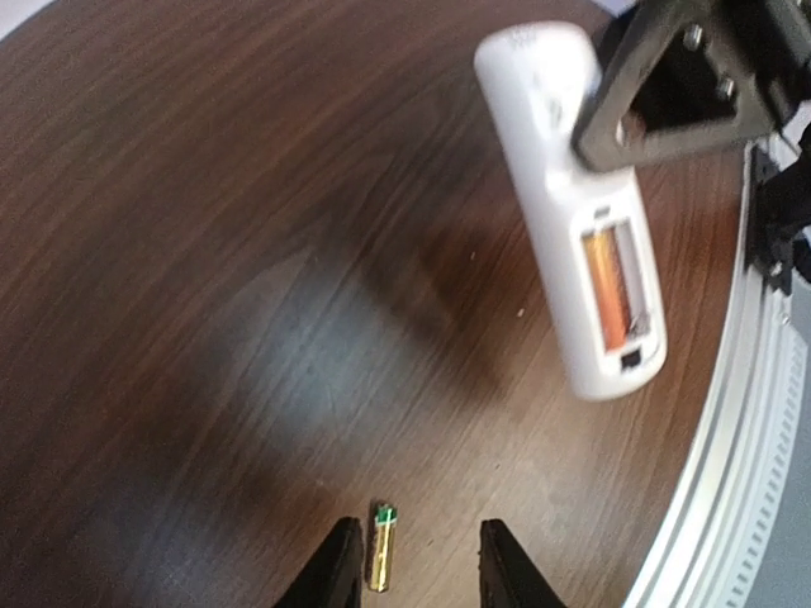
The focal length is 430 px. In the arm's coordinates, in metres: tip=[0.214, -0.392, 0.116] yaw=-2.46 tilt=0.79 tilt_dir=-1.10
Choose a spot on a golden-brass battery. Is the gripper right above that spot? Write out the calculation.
Golden-brass battery: at (384, 513)
Going straight down, the gripper lands at: (375, 500)
Offset right in the image ~ 0.004 m
Offset up in the image ~ -0.006 m
Image right, in the arm's axes = (cos(yaw), sin(yaw)) = (cos(-2.46), sin(-2.46)) = (-0.777, -0.630)
Image up, in the arm's axes = (-sin(yaw), cos(yaw)) = (0.630, -0.777)
Move = offset right * image right + offset up * image up = 0.004 * (-0.777, -0.630) + (-0.006) * (0.630, -0.777) = (-0.007, 0.002) m
Target = tip + move = (0.214, -0.392) + (-0.007, 0.002) = (0.207, -0.390) m
Distance to move = sqrt((-0.007)**2 + 0.002**2) = 0.007 m
Lined up (within 0.02 m)? 0.007 < 0.02, so yes
